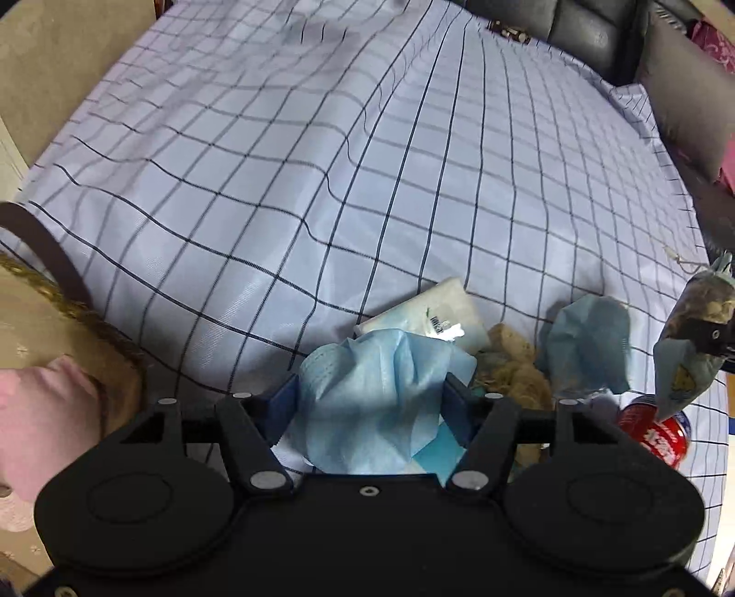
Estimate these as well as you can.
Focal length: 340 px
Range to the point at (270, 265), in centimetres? 20.1 centimetres
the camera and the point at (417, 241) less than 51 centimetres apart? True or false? true
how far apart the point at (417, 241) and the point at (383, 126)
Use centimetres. 12.5 centimetres
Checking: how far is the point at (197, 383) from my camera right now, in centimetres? 18.4 centimetres
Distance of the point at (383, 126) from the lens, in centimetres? 28.8 centimetres
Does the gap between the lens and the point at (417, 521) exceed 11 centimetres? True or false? false
